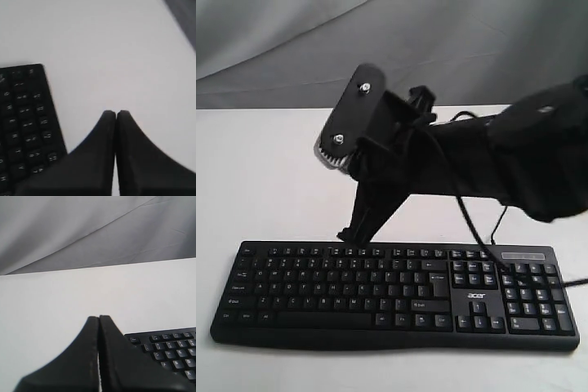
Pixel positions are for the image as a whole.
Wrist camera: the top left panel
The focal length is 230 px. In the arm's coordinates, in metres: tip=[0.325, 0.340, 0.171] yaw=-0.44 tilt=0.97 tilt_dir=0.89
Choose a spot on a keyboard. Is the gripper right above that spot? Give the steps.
Keyboard: at (5, 121)
Where the gripper would land: (54, 188)
Error right in the image ≈ -0.070 m
Error up in the image ≈ 0.067 m
Image right, in the arm's axes = (cos(yaw), sin(yaw)) = (cos(-0.44), sin(-0.44)) = (0.905, -0.426)
Image up, in the arm's axes = (-sin(yaw), cos(yaw)) = (0.426, 0.905)
Move = error right × image right + error up × image up = -0.070 × (0.905, -0.426) + 0.067 × (0.426, 0.905) = (-0.035, 0.090) m
New position = tip + move = (0.325, 0.340) + (-0.035, 0.090) = (0.290, 0.430) m
Distance to move = √((-0.035)² + 0.090²) = 0.097 m
Lined up (within 0.02 m)? 0.097 ≥ 0.02, so no
